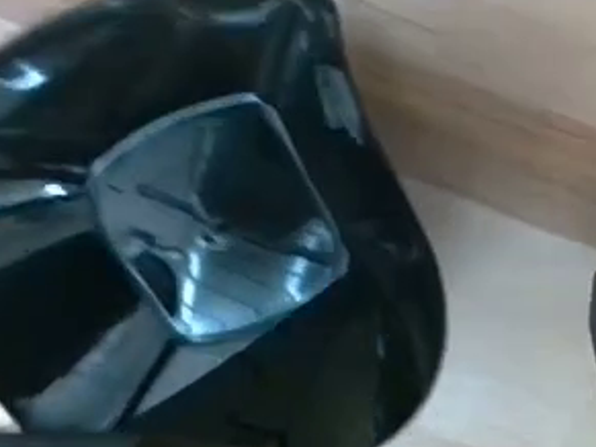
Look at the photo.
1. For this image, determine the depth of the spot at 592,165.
Approximately 9.9 cm.
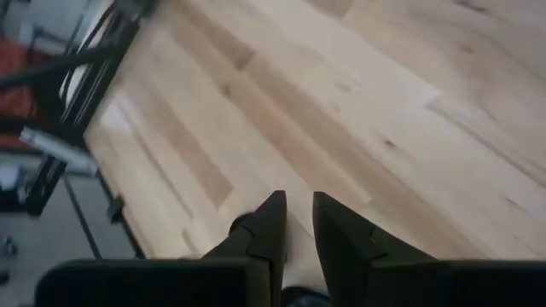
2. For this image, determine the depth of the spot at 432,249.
Approximately 27.9 cm.
